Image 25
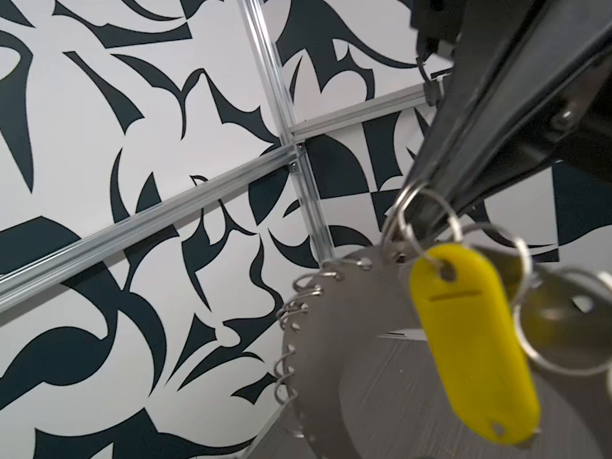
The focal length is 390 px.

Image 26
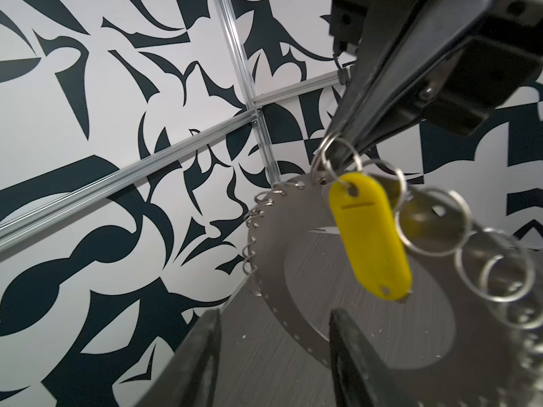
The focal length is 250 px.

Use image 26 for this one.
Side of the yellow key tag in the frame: right.
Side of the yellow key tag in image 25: right.
